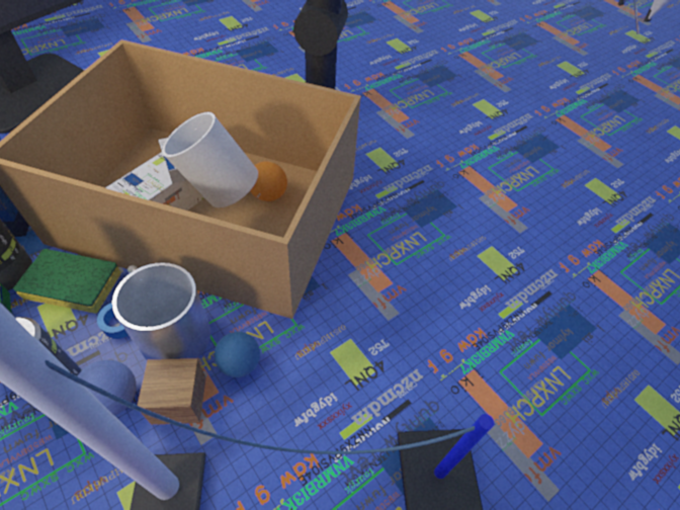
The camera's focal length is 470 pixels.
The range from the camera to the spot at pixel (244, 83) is 747 millimetres.
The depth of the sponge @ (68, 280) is 660 millimetres.
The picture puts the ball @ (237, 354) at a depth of 574 millimetres.
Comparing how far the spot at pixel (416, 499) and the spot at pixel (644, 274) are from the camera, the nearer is the spot at pixel (416, 499).
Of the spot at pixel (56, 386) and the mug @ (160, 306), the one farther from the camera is the mug @ (160, 306).
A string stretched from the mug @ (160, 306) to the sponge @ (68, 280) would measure 134 millimetres.
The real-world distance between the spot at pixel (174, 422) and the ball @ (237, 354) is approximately 221 millimetres.
